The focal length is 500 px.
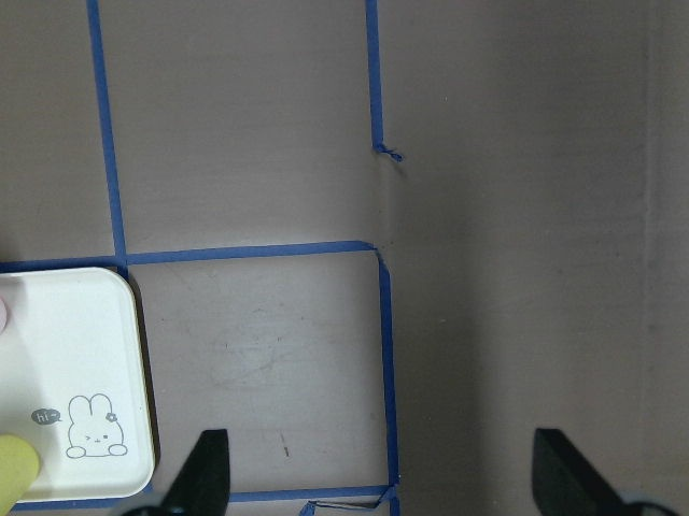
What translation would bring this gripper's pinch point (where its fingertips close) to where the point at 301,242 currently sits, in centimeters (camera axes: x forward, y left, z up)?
(29.5, 5.4, 7.4)

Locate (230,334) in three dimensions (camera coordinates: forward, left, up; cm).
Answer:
(46.6, 10.9, -7.0)

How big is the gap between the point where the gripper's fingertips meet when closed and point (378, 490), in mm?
367

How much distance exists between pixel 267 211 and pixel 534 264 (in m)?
0.248

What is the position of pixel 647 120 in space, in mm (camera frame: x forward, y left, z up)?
(439, -265, 123)

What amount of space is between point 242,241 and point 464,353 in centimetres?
23.0

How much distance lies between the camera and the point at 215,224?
45.3 centimetres

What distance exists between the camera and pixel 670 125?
1.442 ft

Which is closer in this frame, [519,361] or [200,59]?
[200,59]

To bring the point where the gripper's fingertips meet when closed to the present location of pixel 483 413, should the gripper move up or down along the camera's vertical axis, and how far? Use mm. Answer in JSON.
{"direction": "down", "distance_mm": 89}

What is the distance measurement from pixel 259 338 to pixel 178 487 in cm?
35.7

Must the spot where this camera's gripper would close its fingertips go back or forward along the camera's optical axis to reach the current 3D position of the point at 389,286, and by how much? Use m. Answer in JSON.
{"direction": "forward", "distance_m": 0.300}

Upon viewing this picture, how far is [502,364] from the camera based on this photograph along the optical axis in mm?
469

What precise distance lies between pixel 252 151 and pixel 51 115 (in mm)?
181

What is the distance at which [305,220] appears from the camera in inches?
17.80

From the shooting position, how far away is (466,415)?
0.476m

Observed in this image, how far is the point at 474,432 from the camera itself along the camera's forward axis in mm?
478

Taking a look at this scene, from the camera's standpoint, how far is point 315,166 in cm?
44.6

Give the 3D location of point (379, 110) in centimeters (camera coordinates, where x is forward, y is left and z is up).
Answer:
(43.9, -2.8, 13.2)

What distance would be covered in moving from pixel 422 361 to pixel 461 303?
0.215 ft

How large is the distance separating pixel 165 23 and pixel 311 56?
0.424 feet

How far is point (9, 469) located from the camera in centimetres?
43.5

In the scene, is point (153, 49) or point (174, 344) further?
point (174, 344)

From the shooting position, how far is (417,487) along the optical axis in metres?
0.486

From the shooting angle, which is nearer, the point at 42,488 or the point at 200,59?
the point at 200,59
